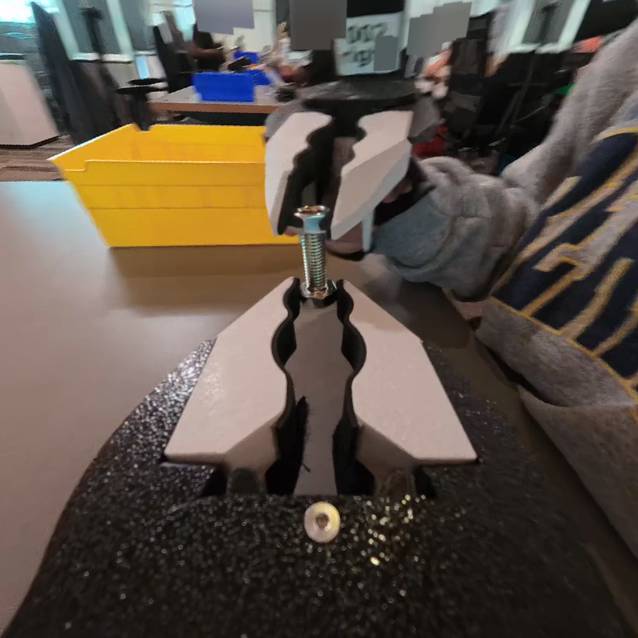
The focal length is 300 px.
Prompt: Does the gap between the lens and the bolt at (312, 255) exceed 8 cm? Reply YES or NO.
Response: YES

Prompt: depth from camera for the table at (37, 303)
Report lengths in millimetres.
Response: The table at (37, 303) sits about 284 mm away.

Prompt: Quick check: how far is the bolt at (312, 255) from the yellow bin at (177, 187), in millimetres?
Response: Best guess: 278 mm.

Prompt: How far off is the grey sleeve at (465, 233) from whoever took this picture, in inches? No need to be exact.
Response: 10 in, roughly.

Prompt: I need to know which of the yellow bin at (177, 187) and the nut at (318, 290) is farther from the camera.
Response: The yellow bin is the farther one.

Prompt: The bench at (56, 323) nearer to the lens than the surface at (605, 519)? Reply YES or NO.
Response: NO

